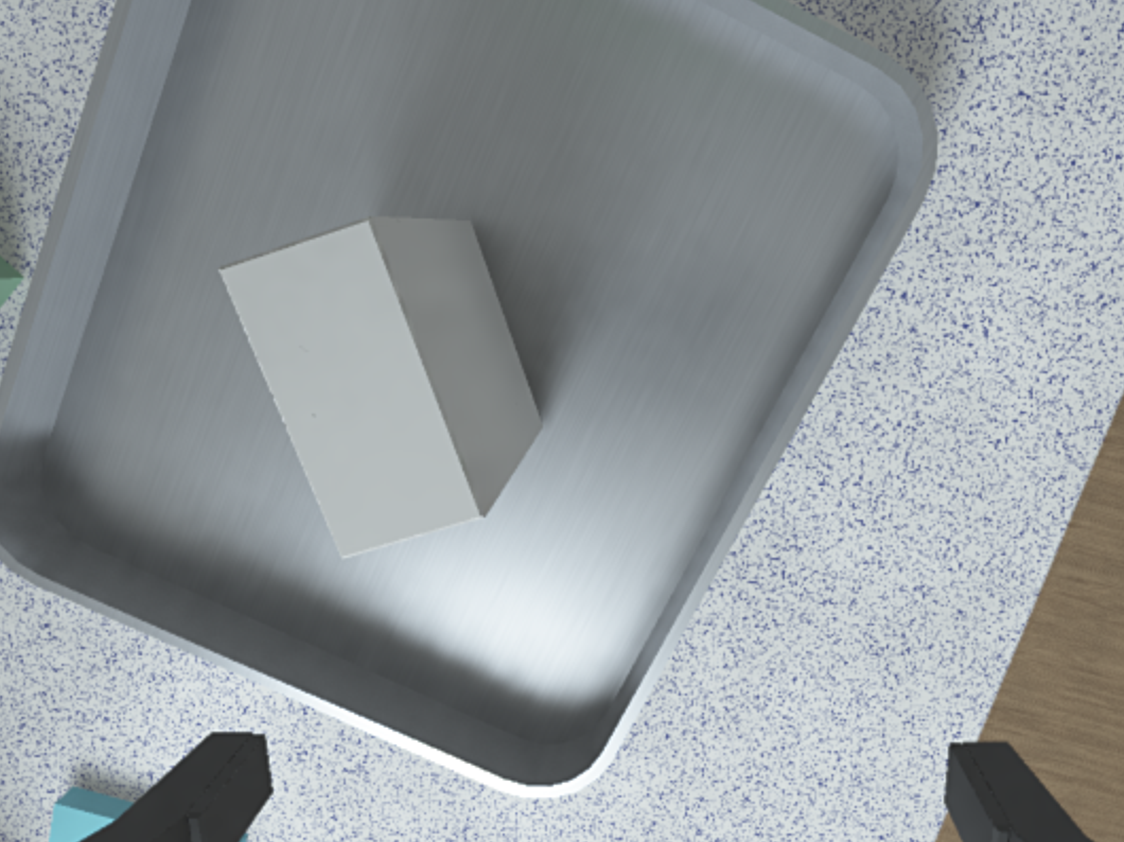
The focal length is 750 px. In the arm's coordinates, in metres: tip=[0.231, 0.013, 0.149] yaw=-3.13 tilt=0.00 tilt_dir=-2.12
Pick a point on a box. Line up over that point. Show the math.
Box: at (389, 374)
Going straight down, the gripper lands at: (640, 460)
Offset right in the picture ≈ -0.052 m
Offset up in the picture ≈ 0.047 m
Picture right, in the arm's axes = (cos(yaw), sin(yaw)) = (cos(-3.13), sin(-3.13)) = (-1.000, -0.012)
Picture up, in the arm's axes = (-sin(yaw), cos(yaw)) = (0.012, -1.000)
Move = offset right * picture right + offset up * picture up = -0.052 * (-1.000, -0.012) + 0.047 * (0.012, -1.000) = (0.053, -0.046) m
Target = tip + move = (0.231, 0.013) + (0.053, -0.046) = (0.284, -0.033) m
Distance to move = sqrt(0.053^2 + (-0.046)^2) = 0.070 m
Lined up to begin with (within 0.02 m)? 0.070 >= 0.02, so no
